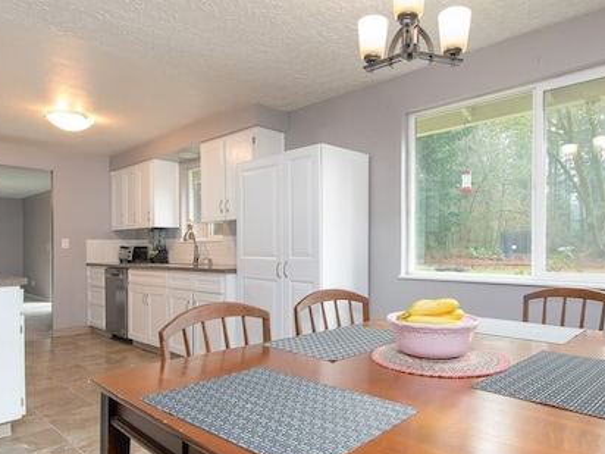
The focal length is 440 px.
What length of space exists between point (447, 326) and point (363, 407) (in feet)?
1.33

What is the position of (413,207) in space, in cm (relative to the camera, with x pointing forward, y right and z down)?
(326, 85, -15)

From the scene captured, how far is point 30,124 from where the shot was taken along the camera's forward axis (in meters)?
4.54

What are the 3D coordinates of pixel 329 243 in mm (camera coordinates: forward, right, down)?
(3152, 205, 115)

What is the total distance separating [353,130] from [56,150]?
161 inches

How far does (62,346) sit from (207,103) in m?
3.20

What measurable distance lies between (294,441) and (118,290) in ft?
15.9

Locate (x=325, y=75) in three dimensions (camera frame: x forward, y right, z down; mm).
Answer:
(3259, 180, -1139)

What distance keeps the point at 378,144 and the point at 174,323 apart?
7.88ft

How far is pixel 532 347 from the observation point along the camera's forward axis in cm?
145

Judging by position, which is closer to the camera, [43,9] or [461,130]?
[43,9]

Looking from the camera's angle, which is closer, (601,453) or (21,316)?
(601,453)

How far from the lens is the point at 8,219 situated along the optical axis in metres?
10.2

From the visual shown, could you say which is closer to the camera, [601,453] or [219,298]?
[601,453]

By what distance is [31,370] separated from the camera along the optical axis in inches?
158

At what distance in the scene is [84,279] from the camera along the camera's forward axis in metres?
5.85

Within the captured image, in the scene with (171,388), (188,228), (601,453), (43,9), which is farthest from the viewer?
(188,228)

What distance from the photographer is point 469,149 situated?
9.81 feet

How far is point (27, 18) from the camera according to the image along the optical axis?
244 centimetres

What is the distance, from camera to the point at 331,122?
3.77 meters

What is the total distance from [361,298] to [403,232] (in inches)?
50.3

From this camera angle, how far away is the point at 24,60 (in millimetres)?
3027

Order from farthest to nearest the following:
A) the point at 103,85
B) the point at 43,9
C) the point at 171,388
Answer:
the point at 103,85 > the point at 43,9 > the point at 171,388
